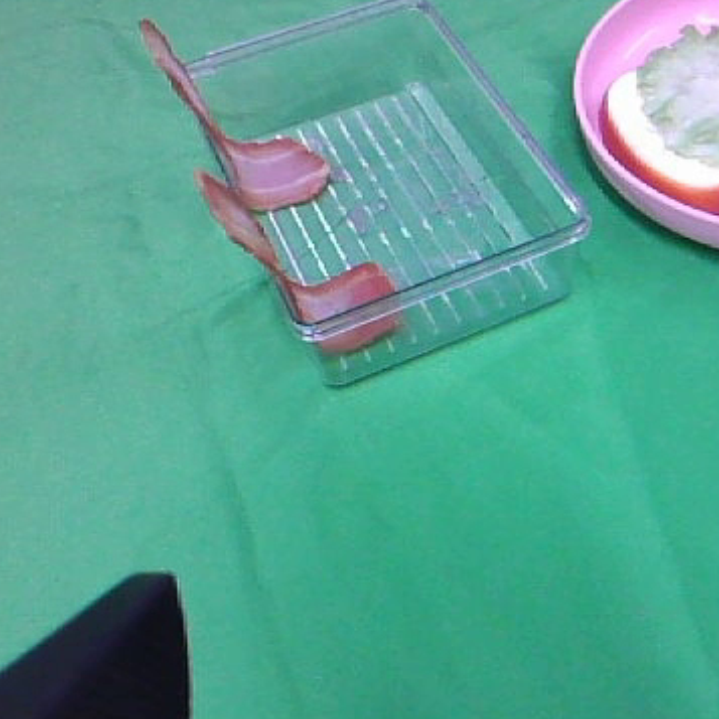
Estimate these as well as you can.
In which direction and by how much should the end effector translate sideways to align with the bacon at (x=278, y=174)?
left: 9.5 cm
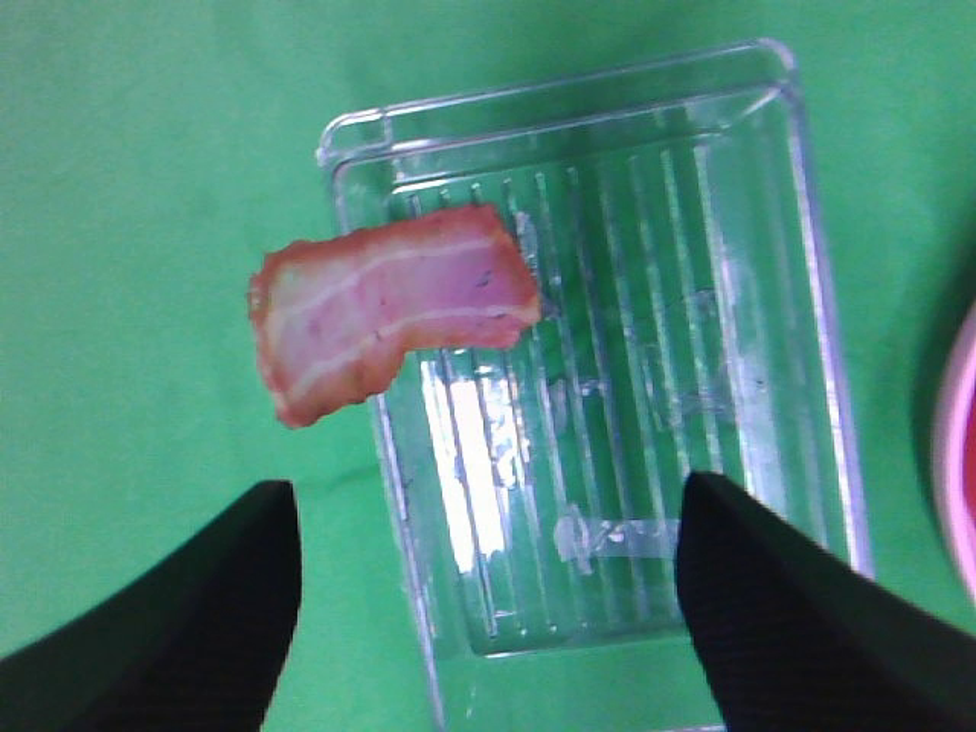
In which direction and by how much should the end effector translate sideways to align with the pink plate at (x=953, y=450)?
right: 15.4 cm
